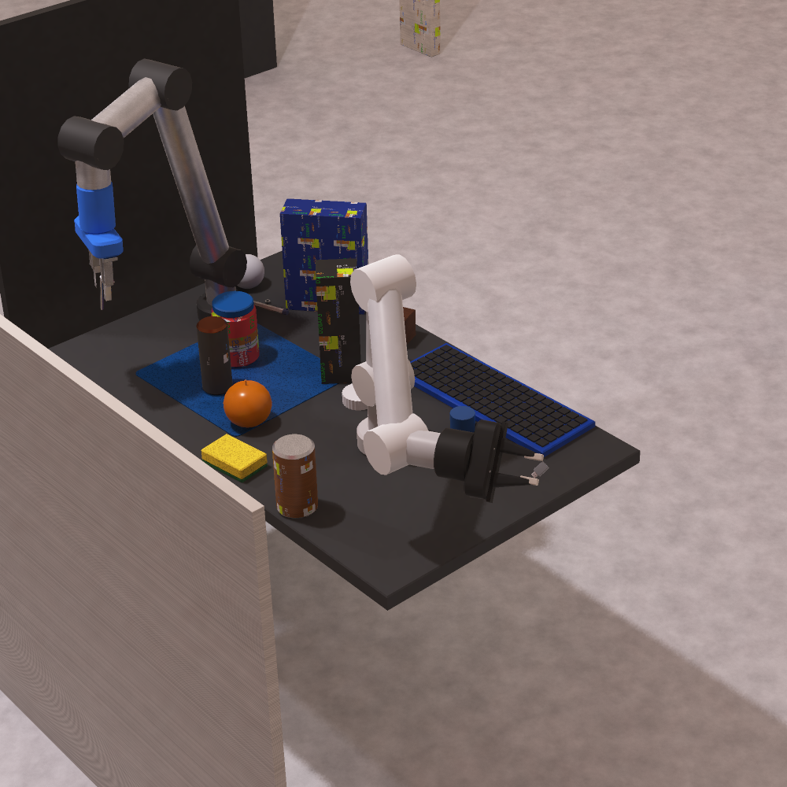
**Question:** Estimate, in the real 3D scene, the distance from the box located at 319,241 to the can located at 214,355. [m]
**Answer:** about 0.34 m

**Question:** Which is at a greater distance from the camera, the spot at pixel 94,137 or the box located at 319,241?
**Answer:** the box located at 319,241

**Question:** In the actual world, the sponge located at 234,458 is how far from the spot at pixel 389,259 (m)?
**Answer:** about 0.42 m

**Question:** The spot at pixel 489,357 and the can located at 214,355: which one is nearer to the camera?
**Answer:** the can located at 214,355

**Question:** Report the point-to-point distance between the spot at pixel 489,357 and the spot at pixel 334,260. [m]
**Answer:** about 1.43 m

**Question:** the spot at pixel 105,323 further from lens than the spot at pixel 370,419
**Answer:** yep

**Question:** Give me the depth of the sponge located at 234,458. [m]
**Answer:** about 2.80 m

